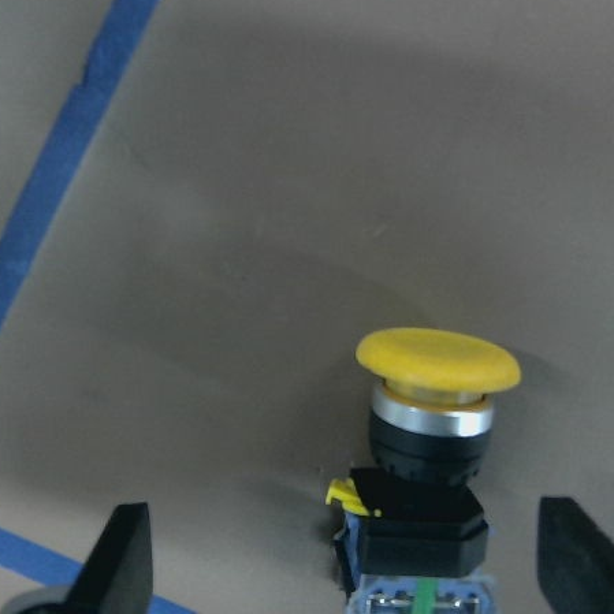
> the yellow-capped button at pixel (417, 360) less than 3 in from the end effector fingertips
Yes
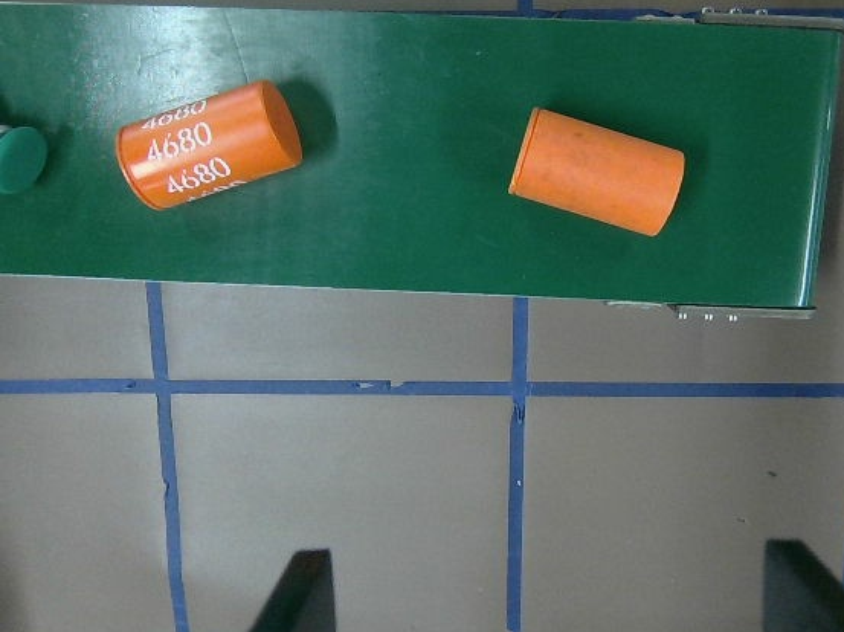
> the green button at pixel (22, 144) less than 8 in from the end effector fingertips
No
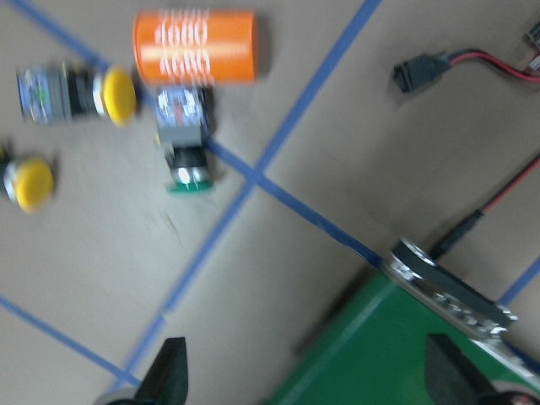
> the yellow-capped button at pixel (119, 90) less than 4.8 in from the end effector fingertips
No
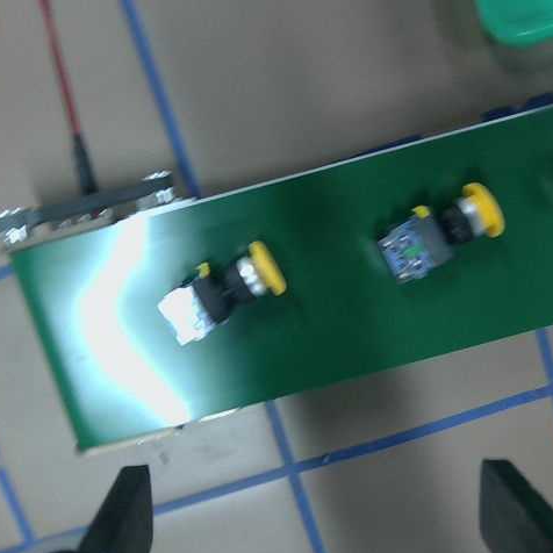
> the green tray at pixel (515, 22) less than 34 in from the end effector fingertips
Yes
